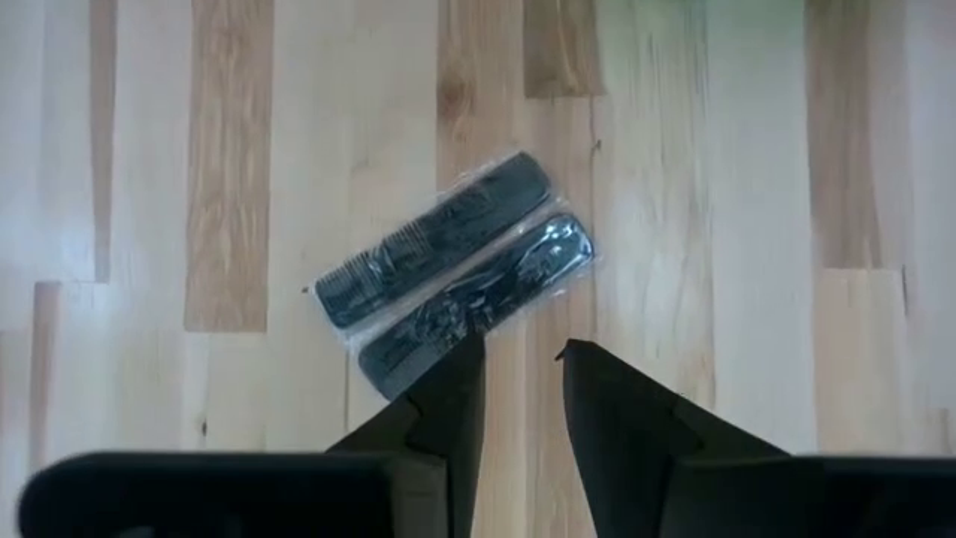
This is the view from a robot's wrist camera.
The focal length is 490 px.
hand lined up w/ the black comb near (433, 244) to within 5 cm?
1. Yes
2. No
Answer: 1. Yes
Moving forward 6.6 cm along where it's aimed, does the hand stay short of the black comb near (433, 244)?
1. Yes
2. No
Answer: 1. Yes
